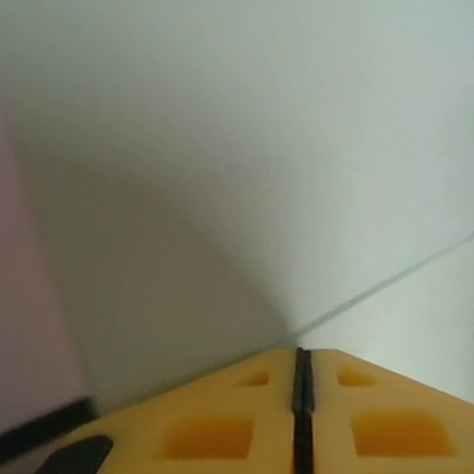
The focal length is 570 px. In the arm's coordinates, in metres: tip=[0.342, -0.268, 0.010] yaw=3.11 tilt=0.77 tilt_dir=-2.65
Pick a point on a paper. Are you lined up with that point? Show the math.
Paper: at (255, 64)
Spot straight below the gripper: (290, 368)
Offset right in the image ≈ -0.008 m
Offset up in the image ≈ 0.051 m
Image right, in the arm's axes = (cos(yaw), sin(yaw)) = (cos(3.11), sin(3.11)) = (-1.000, 0.032)
Image up, in the arm's axes = (-sin(yaw), cos(yaw)) = (-0.032, -1.000)
Move = offset right × image right + offset up × image up = -0.008 × (-1.000, 0.032) + 0.051 × (-0.032, -1.000) = (0.006, -0.051) m
Target = tip + move = (0.342, -0.268) + (0.006, -0.051) = (0.348, -0.319) m
Length of the move = √(0.006² + (-0.051)²) = 0.051 m
Lined up (within 0.02 m)? 0.051 ≥ 0.02, so no
